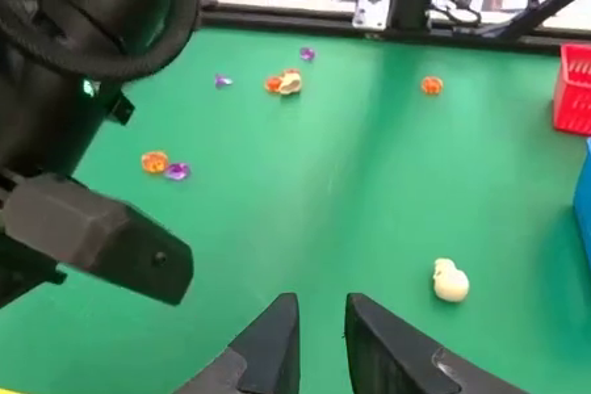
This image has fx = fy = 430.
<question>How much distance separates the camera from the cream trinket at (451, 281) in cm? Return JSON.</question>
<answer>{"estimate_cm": 28.8}</answer>
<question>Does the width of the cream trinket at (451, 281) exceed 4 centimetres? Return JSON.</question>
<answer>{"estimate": false}</answer>
